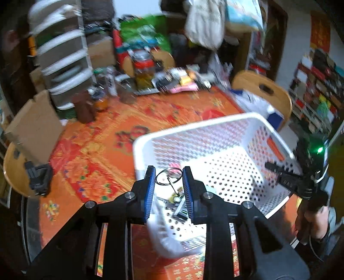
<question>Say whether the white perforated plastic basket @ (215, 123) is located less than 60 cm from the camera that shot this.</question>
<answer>Yep</answer>
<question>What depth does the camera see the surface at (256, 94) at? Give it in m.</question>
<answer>0.640 m</answer>
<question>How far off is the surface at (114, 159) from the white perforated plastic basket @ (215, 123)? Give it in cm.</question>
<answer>29.6 cm</answer>
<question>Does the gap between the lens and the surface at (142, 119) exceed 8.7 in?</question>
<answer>Yep</answer>
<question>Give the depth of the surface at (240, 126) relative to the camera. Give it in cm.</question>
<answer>30.1 cm</answer>
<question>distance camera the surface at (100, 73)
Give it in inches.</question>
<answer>21.1 in</answer>
